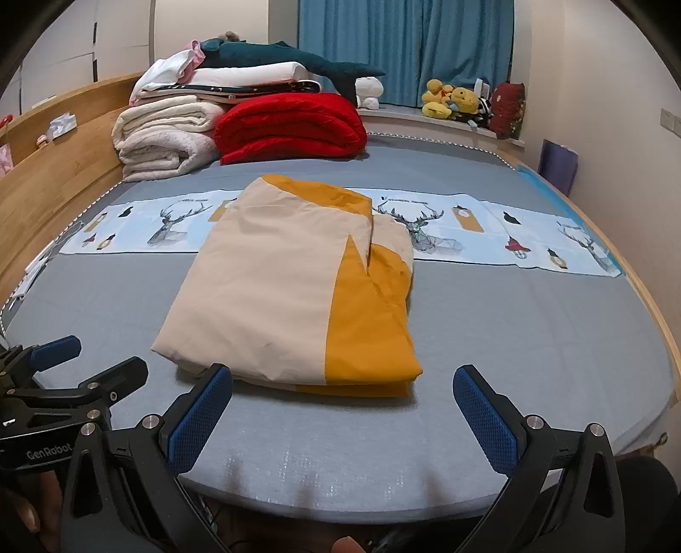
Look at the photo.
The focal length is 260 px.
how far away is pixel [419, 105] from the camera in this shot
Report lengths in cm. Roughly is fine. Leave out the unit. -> 155
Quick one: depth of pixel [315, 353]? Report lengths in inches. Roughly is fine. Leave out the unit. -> 9
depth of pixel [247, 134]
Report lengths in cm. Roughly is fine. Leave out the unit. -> 79
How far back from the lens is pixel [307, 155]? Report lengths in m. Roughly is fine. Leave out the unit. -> 0.87
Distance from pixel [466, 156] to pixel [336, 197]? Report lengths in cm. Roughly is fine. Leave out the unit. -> 99
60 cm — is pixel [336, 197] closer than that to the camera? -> Yes.
